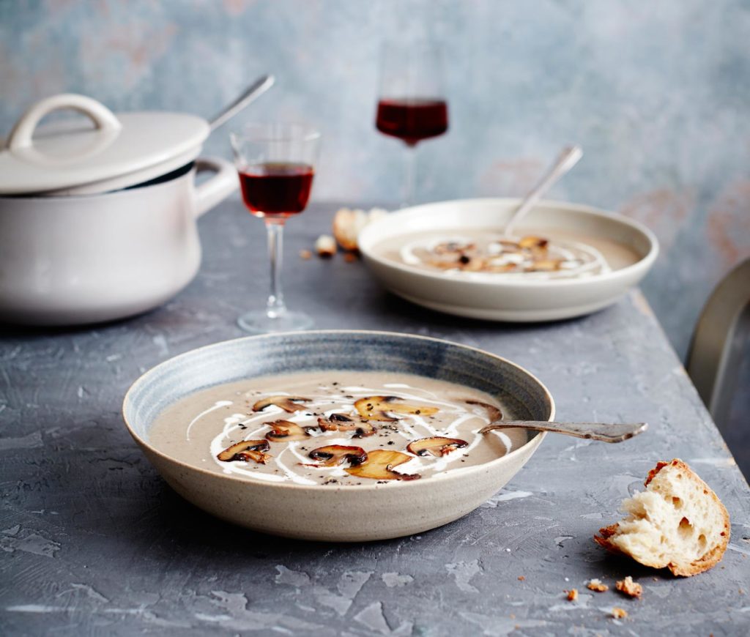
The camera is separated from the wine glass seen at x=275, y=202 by 111.4 centimeters.
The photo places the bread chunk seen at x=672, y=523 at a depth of 76.4 centimeters.
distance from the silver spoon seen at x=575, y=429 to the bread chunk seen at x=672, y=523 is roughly 6.8 centimeters
